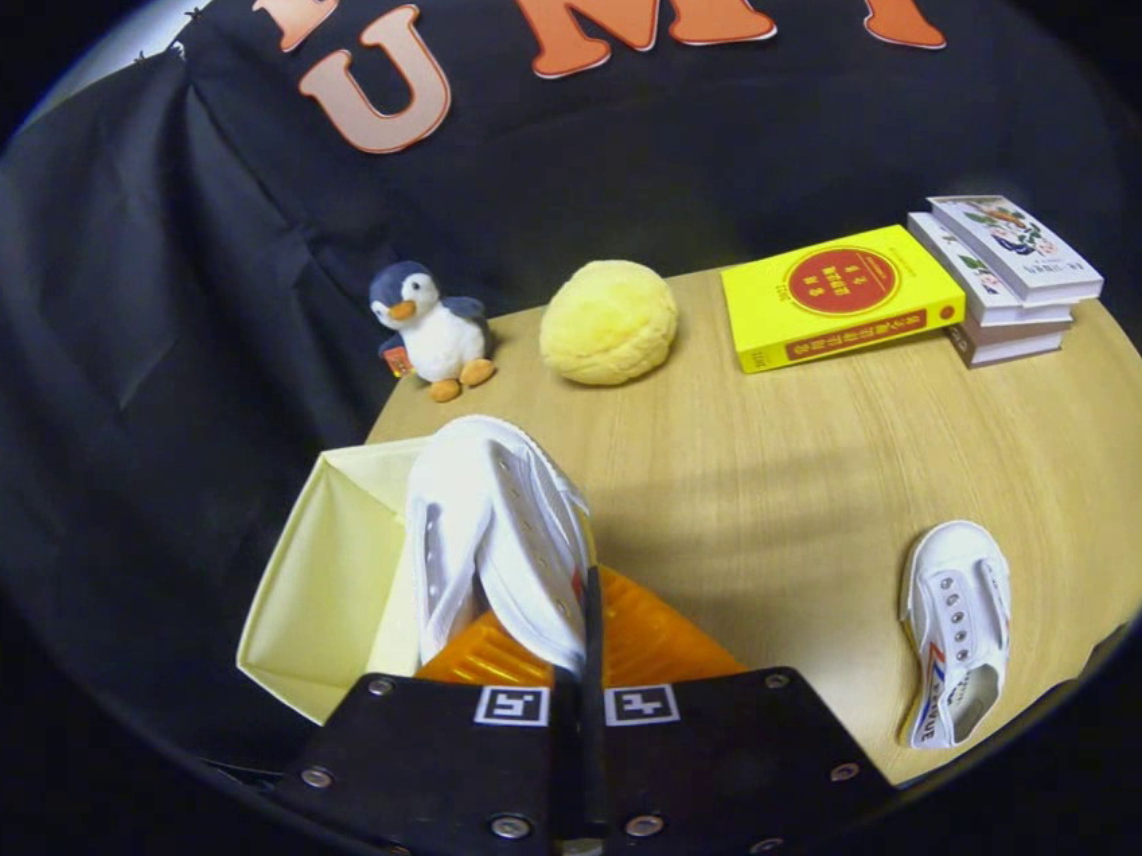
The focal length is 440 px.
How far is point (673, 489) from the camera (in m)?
0.390
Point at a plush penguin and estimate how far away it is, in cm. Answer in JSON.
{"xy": [439, 326], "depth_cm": 58.6}
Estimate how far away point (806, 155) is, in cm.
47.8
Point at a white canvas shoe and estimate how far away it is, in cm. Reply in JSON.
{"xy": [499, 530], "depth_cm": 12.1}
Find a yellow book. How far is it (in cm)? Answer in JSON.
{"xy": [852, 292], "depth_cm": 40.0}
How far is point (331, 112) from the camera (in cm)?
55.9
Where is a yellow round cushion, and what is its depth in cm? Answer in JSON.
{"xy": [607, 326], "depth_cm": 45.5}
